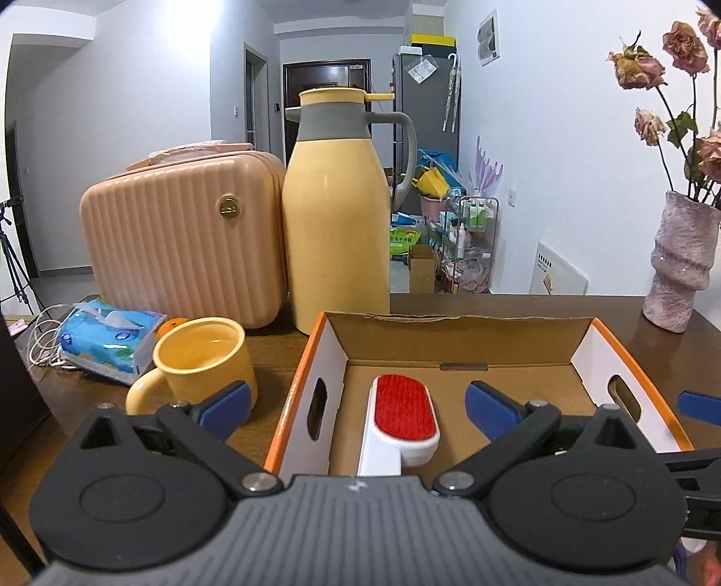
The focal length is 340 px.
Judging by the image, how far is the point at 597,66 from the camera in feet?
2.331

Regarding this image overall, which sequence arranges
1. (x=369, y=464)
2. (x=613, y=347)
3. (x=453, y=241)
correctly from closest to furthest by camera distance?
(x=369, y=464)
(x=613, y=347)
(x=453, y=241)

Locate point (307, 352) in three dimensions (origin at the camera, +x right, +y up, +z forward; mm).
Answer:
(-46, -45, 291)

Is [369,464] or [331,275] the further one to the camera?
[331,275]

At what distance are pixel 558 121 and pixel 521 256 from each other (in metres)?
0.717

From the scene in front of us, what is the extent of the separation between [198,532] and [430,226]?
265.1 centimetres

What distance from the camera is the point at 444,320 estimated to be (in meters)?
0.351

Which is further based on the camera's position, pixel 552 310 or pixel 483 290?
pixel 483 290

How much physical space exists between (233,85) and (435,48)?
5.971ft

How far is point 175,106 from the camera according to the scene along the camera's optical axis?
2030 millimetres

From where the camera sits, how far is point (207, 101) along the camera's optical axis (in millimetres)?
2040

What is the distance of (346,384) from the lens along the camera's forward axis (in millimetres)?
354

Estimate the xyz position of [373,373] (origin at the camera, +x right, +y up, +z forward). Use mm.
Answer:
(15, -81, 371)

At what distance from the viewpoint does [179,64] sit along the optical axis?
1867 millimetres

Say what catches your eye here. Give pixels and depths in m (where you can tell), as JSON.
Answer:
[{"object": "white lint brush", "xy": [403, 415], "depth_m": 0.242}, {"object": "blue tissue pack", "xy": [108, 338], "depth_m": 0.316}, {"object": "tall yellow thermos jug", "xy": [338, 217], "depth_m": 0.373}, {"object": "cardboard box", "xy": [451, 338], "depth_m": 0.361}, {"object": "pink ribbed case", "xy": [180, 239], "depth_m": 0.373}, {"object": "yellow mug", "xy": [203, 356]}]

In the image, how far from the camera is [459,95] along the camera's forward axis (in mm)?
2375

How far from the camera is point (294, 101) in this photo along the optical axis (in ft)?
12.686

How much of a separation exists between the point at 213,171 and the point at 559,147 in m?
1.341
